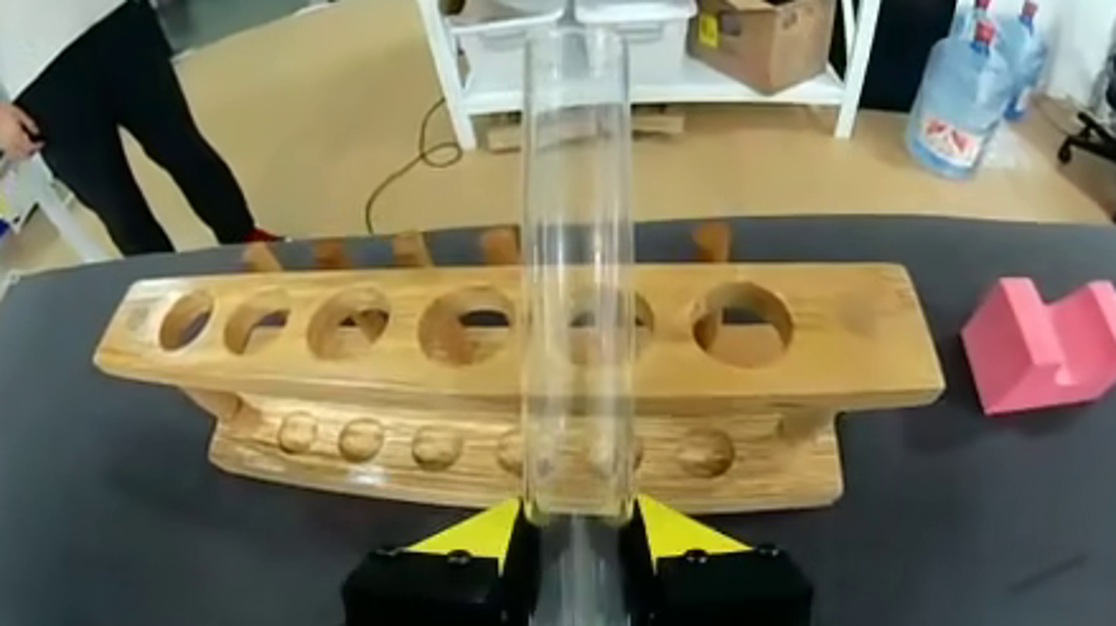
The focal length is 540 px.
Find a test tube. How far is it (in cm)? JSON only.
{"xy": [575, 95], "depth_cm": 9.9}
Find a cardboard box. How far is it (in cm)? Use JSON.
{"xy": [763, 26], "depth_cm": 116.3}
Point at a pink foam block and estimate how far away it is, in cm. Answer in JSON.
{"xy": [1013, 324], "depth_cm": 15.9}
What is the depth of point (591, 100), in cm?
9.9
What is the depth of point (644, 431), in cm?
16.8
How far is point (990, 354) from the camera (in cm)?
17.4
